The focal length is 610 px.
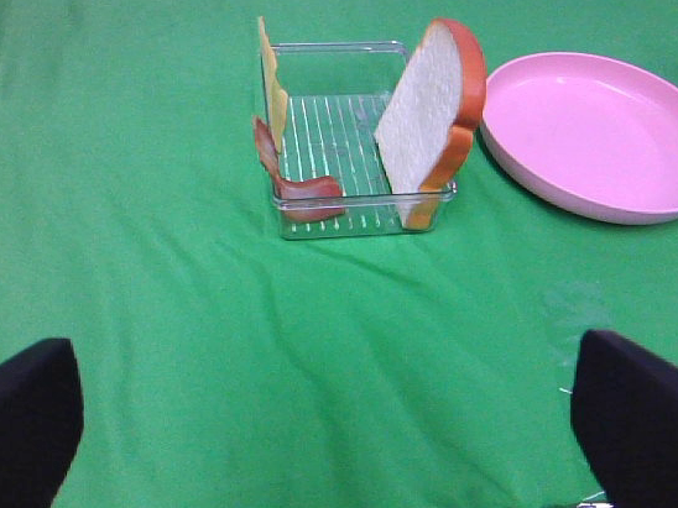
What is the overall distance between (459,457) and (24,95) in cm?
46.6

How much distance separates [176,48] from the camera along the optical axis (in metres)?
0.595

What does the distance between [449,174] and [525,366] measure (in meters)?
0.138

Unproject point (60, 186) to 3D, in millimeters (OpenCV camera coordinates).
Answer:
(-219, -53, 475)

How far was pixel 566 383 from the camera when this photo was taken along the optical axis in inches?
16.12

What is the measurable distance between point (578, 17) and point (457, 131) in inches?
15.55

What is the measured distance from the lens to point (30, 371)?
10.2 centimetres

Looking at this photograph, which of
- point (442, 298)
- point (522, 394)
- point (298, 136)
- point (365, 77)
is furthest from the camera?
point (365, 77)

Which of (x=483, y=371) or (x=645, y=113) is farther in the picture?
(x=645, y=113)

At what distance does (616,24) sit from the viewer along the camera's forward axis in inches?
27.05

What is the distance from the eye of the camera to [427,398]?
15.52 inches

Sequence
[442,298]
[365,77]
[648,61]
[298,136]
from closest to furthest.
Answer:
[442,298], [298,136], [365,77], [648,61]

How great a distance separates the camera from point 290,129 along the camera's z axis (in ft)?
1.763

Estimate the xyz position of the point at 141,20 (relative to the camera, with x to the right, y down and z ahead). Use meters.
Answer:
(-0.204, -0.242, 0.619)

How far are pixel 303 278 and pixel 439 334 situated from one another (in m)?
0.103

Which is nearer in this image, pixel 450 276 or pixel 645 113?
pixel 450 276

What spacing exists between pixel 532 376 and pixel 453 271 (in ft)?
0.300

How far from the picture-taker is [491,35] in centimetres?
65.5

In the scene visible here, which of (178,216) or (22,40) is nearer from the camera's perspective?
(178,216)

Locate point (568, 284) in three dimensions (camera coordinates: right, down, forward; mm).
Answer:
(169, 22, 459)

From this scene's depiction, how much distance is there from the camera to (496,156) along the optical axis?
0.522m

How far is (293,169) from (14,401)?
42.0cm

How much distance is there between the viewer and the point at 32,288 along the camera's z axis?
1.369 feet
